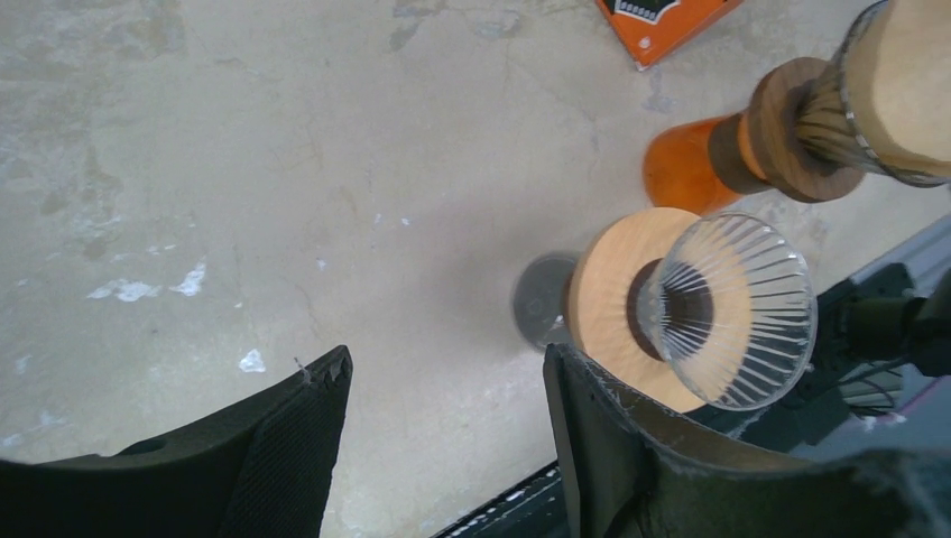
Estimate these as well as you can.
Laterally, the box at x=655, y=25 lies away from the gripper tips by sixteen centimetres to the right.
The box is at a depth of forty-one centimetres.
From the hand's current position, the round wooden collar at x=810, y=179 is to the right.
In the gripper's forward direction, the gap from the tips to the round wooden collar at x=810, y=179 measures eighteen centimetres.
